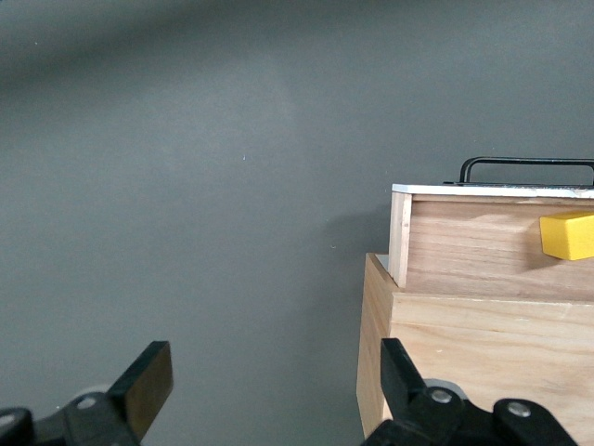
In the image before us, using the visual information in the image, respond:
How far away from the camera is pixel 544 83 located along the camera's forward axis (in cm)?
55.5

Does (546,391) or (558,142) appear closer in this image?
(546,391)

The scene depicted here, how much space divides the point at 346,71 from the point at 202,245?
0.370 meters

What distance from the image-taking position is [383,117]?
572 millimetres

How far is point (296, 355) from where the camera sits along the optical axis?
0.644 metres

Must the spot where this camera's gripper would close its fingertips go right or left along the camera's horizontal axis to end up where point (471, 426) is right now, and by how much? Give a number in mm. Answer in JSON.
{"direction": "right", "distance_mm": 58}

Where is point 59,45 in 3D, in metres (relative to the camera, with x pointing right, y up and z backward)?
(-0.385, 0.291, -0.572)

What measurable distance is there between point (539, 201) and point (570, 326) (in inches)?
5.63

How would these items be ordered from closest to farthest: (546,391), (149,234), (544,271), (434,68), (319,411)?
(546,391), (544,271), (434,68), (149,234), (319,411)

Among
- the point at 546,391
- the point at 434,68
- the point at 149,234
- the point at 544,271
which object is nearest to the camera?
the point at 546,391

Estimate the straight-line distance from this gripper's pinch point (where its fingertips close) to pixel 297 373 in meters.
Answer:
0.526

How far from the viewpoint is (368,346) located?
0.529m

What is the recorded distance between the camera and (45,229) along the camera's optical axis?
0.623 meters

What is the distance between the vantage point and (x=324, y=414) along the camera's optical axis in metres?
0.661

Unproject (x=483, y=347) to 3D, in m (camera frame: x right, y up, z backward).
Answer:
(0.202, -0.134, -0.394)

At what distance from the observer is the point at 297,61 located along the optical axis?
563mm

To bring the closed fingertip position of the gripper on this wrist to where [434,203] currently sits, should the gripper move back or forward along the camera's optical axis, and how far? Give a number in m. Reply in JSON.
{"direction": "forward", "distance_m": 0.295}

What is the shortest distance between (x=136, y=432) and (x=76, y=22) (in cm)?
66.2

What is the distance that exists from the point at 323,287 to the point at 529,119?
0.428 meters

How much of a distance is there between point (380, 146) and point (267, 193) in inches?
7.86

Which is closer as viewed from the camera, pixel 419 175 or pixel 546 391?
pixel 546 391

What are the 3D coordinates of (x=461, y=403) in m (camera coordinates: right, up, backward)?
(0.046, -0.051, -0.102)

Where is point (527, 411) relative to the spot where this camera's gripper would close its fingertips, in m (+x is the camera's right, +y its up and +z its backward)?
(0.070, 0.014, 0.070)

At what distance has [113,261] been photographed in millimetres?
628

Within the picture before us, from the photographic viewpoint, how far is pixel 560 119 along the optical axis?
0.563 m

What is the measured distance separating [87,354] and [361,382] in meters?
0.499

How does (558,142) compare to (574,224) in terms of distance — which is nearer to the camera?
(574,224)
